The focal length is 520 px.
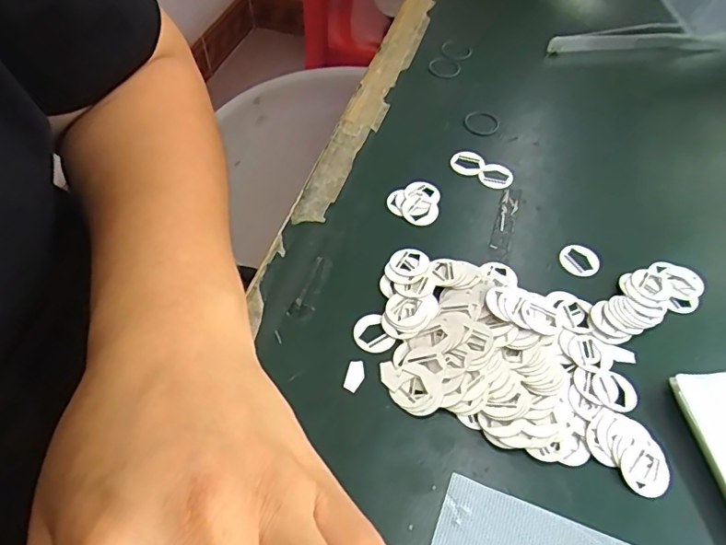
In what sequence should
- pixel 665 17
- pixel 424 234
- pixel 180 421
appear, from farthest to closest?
pixel 665 17 > pixel 424 234 > pixel 180 421

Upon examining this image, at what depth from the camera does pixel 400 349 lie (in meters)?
0.220

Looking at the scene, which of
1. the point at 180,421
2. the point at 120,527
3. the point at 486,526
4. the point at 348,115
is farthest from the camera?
the point at 348,115

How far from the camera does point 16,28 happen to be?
0.201 m

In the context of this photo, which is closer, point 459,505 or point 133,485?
point 133,485

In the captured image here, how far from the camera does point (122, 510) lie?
122 mm

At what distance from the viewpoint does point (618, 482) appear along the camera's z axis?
19.1cm

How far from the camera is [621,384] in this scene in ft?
0.699

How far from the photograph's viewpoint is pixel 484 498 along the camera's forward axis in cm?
18.7

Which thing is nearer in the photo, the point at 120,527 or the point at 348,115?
the point at 120,527

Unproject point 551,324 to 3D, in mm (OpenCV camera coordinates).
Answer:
(80, 22, 221)

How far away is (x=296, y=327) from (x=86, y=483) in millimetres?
108

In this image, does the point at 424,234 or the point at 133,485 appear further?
the point at 424,234

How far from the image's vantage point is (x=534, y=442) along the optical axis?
19.4 centimetres

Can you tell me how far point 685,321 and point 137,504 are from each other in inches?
9.03

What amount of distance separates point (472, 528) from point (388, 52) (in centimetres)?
28.4

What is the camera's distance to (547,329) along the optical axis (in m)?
0.220

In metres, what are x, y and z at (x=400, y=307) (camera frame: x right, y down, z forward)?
(0.016, 0.015, 0.229)

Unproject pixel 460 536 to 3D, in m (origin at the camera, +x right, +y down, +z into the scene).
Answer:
(0.034, 0.091, 0.180)

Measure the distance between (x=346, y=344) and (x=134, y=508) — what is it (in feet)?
0.369

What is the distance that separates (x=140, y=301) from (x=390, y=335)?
0.327 feet

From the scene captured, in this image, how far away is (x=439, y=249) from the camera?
24.8 cm

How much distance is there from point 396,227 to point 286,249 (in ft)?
0.181
